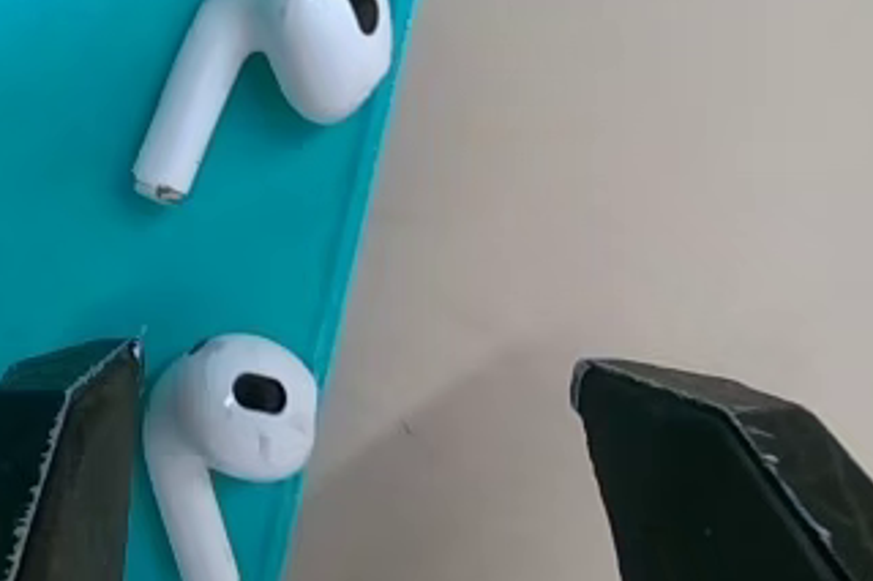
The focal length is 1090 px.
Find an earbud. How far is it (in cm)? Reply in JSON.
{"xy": [233, 407], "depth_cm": 10.8}
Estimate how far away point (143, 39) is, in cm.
11.1
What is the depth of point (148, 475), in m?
0.12
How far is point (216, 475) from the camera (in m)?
0.12
